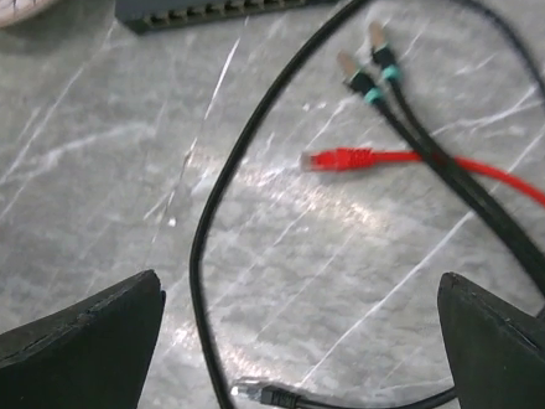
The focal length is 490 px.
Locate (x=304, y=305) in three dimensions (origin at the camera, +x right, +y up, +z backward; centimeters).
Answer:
(2.0, -6.3, -30.3)

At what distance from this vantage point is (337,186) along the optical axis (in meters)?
0.31

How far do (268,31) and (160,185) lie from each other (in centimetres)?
13.2

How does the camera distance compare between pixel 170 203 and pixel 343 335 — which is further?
pixel 170 203

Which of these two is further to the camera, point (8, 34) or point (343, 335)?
point (8, 34)

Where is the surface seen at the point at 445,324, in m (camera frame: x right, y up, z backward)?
(0.051, -0.035, -0.139)

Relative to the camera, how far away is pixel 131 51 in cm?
38.5

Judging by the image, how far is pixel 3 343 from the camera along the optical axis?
0.09 metres

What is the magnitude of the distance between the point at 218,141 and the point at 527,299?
0.22m

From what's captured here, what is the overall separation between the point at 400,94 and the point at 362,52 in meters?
0.05

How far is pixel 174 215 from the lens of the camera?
34.7 centimetres

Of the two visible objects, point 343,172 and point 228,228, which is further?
point 228,228

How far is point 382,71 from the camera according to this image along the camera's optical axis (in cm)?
31.1

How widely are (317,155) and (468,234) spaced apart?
101 mm

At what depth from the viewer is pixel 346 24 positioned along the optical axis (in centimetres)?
32.7

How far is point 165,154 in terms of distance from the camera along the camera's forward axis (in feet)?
1.18

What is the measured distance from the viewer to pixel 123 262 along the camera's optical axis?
355mm

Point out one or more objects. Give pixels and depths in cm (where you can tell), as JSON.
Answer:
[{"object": "red plug", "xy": [337, 160], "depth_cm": 29.4}, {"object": "clear-tipped plug", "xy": [263, 394]}]
